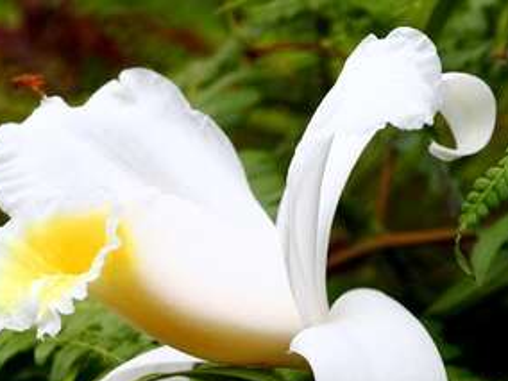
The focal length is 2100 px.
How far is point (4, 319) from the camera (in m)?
0.533
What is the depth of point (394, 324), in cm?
52.5
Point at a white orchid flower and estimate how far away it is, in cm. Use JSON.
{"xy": [217, 269], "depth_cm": 54.6}
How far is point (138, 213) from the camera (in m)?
0.541
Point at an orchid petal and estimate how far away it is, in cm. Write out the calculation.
Pixel: (158, 213)
Edge pixels: (25, 120), (290, 338)
Size in the image = sqrt((290 - 25)^2 + (338 - 120)^2) = 343 px
True size ≈ 9.0 cm
Distance = focal length * true size / size in the image = 2100 * 9.0 / 343 = 55.1 cm
